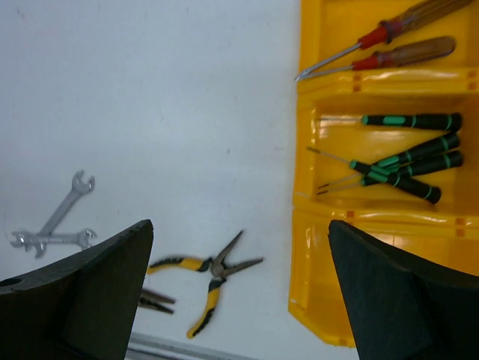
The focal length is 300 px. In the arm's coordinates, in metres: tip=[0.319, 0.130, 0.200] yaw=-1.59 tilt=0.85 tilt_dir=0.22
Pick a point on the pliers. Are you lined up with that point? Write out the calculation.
Pliers: pixel (213, 264)
Going straight down, the gripper lands at: (287, 196)
Offset right in the image: about -0.093 m
Offset up in the image: about -0.087 m
Image right, in the arm's axes = (cos(yaw), sin(yaw)) = (cos(-1.59), sin(-1.59)) = (-0.019, -1.000)
Image up, in the arm's axes = (-sin(yaw), cos(yaw)) = (1.000, -0.019)
Move = offset right * image right + offset up * image up = -0.093 * (-0.019, -1.000) + (-0.087) * (1.000, -0.019) = (-0.085, 0.095) m
New position = tip + move = (0.319, 0.130) + (-0.085, 0.095) = (0.234, 0.225) m
Distance to move = sqrt((-0.085)^2 + 0.095^2) = 0.127 m
Lined up (within 0.02 m)? 0.127 >= 0.02, so no
